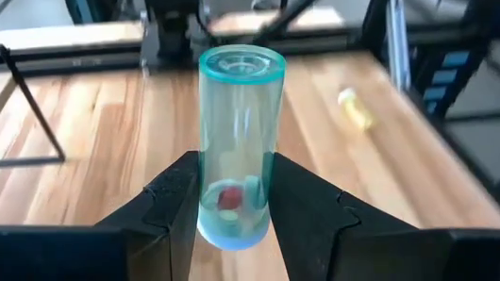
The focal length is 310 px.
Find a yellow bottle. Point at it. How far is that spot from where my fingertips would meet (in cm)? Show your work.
Where the fingertips would meet: pixel (237, 167), depth ≈ 11.0 cm
Yellow bottle: pixel (359, 115), depth ≈ 43.9 cm
Forward = object depth − fingertip depth = 43.9 − 11.0 = 32.9 cm
Right of the fingertips ≈ 20.7 cm
Down from the fingertips ≈ -1.6 cm
Straight-line distance = √(forward² + right² + down²) = √(32.9² + 20.7² + (-1.6)²) = 38.9 cm
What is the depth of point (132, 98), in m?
0.497
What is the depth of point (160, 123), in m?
0.455
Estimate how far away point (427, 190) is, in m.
0.358
